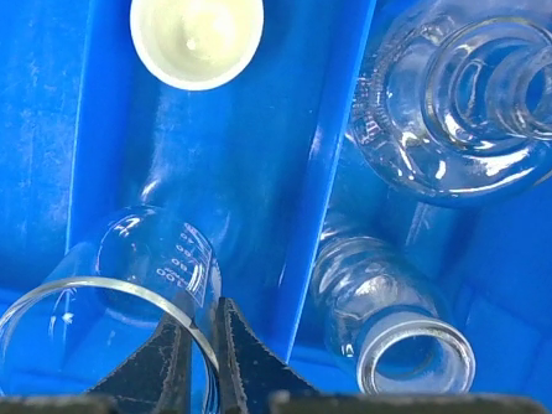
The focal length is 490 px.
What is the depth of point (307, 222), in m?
0.184
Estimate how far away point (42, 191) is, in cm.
22.2
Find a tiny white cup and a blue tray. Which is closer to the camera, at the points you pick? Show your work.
Tiny white cup: pixel (196, 15), depth ~ 18.7 cm
Blue tray: pixel (329, 151), depth ~ 16.3 cm
Comparison: 16.3 < 18.7
Closer: blue tray
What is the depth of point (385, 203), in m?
0.215
